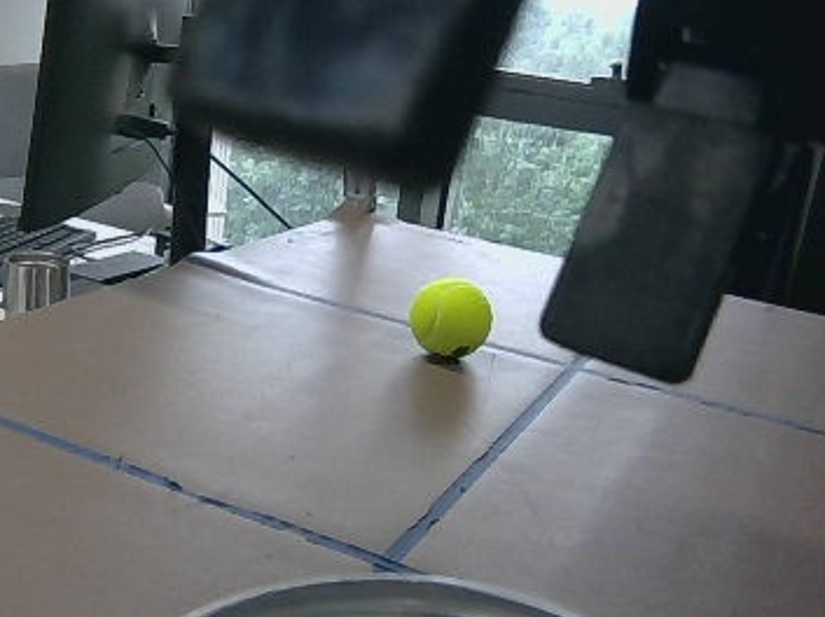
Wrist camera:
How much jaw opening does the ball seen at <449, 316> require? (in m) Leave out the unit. 0.066
